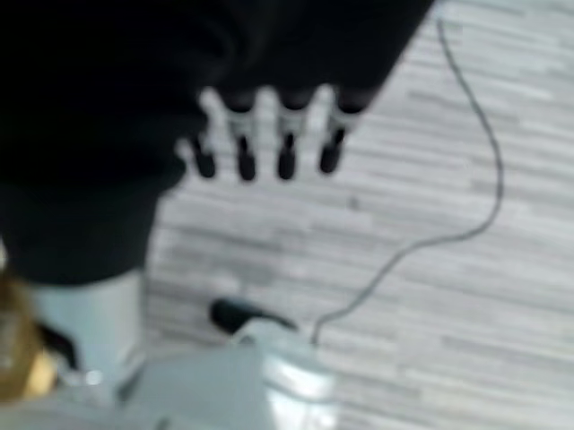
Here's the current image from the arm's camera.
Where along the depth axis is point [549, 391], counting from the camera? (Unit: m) It's roughly 0.537 meters from the lens.
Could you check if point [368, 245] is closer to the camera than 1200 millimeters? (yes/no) yes
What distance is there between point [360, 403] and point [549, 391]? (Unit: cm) 37.2 centimeters
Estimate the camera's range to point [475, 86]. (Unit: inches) Roughly 30.1 inches.
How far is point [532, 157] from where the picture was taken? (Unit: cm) 69.7 centimeters or so.
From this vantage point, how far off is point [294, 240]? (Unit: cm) I'd estimate 62.1 centimeters.
